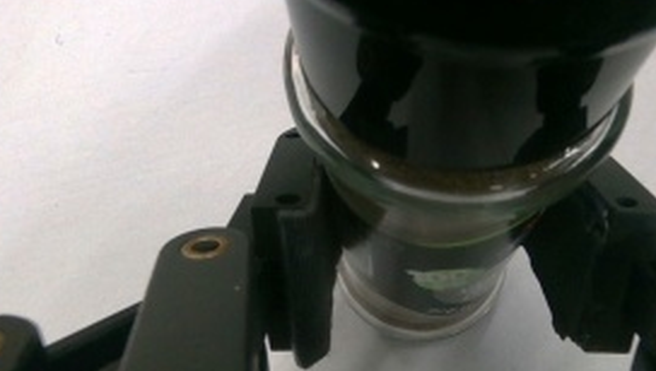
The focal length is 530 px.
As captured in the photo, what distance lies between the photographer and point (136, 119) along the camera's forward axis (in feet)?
0.529

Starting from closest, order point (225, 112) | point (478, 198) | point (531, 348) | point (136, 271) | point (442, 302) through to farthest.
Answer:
point (478, 198) → point (442, 302) → point (531, 348) → point (136, 271) → point (225, 112)

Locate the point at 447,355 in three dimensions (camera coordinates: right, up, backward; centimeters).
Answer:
(2.8, -4.0, -12.0)

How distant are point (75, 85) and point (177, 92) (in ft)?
0.100

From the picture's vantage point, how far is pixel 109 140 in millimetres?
158

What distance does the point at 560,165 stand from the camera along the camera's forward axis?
4.9 centimetres

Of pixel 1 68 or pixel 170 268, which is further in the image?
pixel 1 68

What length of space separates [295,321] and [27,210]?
0.109 m

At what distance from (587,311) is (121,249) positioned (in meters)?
0.116

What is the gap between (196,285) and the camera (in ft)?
0.185

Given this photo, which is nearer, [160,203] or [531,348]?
[531,348]

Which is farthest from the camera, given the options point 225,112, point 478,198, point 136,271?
point 225,112

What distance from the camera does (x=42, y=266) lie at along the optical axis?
0.467 feet

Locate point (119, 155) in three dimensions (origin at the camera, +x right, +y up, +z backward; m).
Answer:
(-0.058, 0.008, -0.156)

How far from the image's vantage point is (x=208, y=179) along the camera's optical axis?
0.150 metres

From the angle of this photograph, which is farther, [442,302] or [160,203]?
[160,203]

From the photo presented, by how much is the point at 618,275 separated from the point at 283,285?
0.045m

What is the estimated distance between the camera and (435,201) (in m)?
0.051

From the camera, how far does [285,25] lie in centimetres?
17.4

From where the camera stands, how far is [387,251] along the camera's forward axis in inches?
2.78

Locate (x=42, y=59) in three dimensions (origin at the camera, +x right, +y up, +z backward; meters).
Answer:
(-0.086, 0.038, -0.175)

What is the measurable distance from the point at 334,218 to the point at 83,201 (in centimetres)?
9.7
